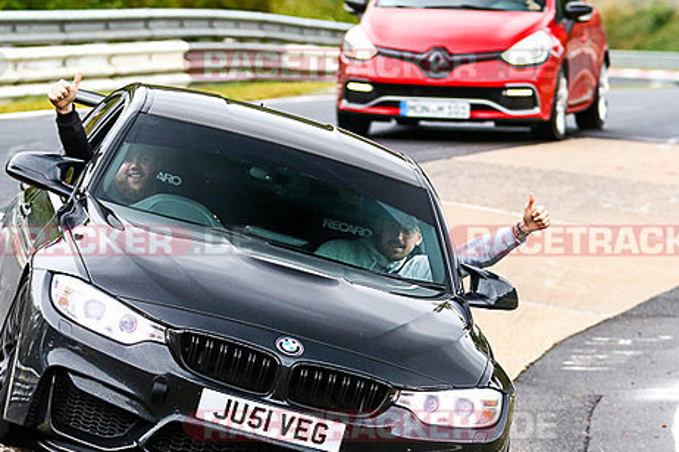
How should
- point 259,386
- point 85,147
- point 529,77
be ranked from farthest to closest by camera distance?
1. point 529,77
2. point 85,147
3. point 259,386

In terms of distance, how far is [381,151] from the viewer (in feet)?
55.4

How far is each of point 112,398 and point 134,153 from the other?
9.20 feet

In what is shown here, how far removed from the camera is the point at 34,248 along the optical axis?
47.5 feet

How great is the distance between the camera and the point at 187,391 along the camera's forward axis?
1271 cm

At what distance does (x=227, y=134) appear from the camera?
15779mm

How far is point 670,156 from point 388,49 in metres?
4.10

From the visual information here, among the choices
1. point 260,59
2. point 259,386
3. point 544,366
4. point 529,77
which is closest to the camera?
point 259,386

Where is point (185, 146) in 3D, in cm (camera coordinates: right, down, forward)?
(-69, -36, 1557)

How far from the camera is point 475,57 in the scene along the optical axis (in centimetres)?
3755

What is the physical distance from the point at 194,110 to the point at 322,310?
2.99 m

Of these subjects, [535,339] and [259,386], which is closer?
[259,386]

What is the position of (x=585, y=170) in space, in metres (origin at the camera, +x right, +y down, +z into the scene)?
(2.60, -0.58, 36.68)

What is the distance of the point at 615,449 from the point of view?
19314 millimetres

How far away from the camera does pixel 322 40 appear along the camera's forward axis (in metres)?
63.6

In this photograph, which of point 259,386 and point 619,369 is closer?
point 259,386

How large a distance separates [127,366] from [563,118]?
28179 mm

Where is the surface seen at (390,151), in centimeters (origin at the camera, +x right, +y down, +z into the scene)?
(25, -37, 1721)

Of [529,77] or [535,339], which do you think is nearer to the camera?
[535,339]

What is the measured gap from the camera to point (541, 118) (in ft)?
128

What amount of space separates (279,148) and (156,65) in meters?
35.6

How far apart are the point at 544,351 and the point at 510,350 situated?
0.82ft

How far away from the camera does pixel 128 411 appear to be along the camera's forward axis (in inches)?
505
